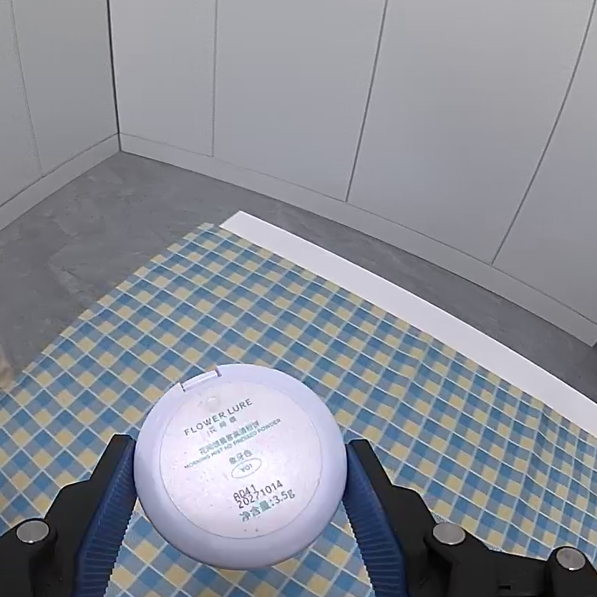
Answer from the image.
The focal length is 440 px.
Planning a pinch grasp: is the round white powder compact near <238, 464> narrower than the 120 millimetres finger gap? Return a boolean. true
